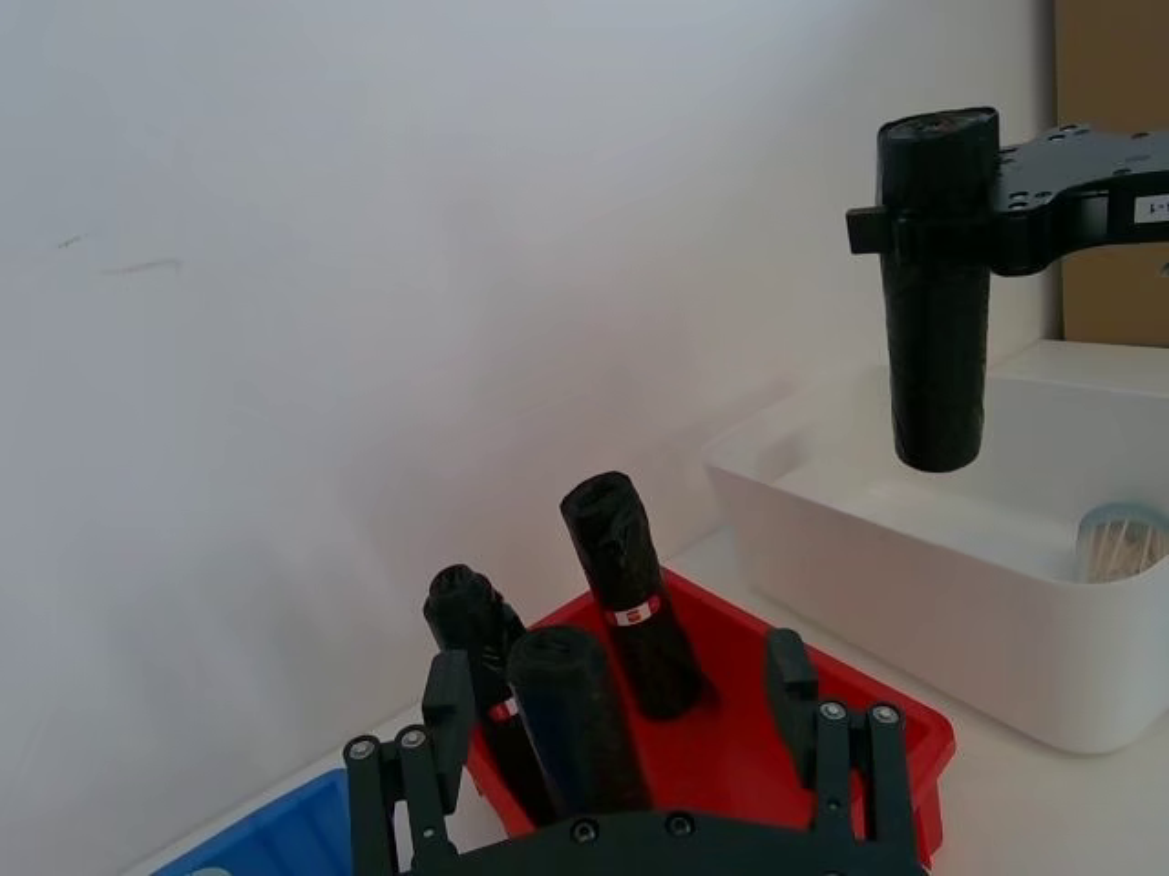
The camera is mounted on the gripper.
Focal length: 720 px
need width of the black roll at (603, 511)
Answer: 0.037 meters
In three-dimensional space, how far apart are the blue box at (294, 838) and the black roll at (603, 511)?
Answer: 0.241 meters
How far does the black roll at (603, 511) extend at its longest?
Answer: 0.157 meters
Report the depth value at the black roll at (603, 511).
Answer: 0.392 meters
